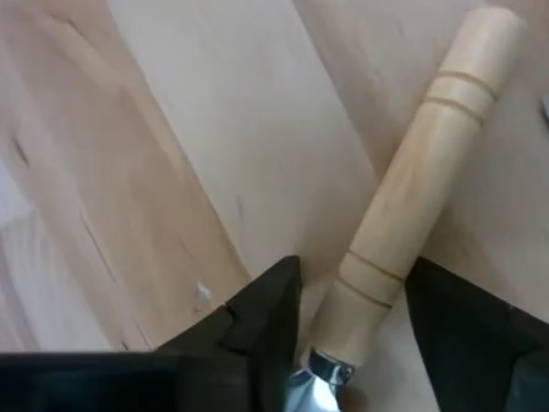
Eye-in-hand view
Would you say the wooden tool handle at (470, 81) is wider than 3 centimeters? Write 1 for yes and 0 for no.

0

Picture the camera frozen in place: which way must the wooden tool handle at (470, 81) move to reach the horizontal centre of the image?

Left.

